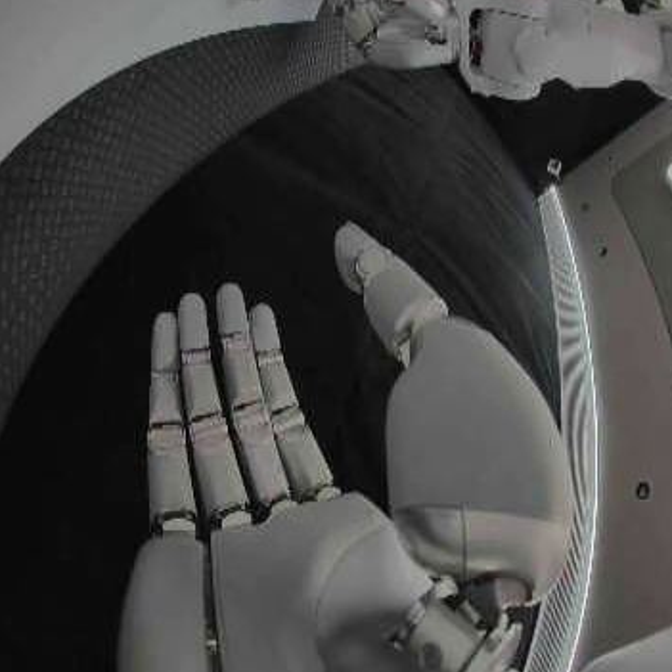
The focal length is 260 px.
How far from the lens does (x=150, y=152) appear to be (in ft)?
0.577

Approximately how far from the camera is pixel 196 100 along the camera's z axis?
0.617 feet

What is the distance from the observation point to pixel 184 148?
0.219 meters

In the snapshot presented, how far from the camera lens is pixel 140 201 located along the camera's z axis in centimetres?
20.1

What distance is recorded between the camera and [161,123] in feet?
0.550

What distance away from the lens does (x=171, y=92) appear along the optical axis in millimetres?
155
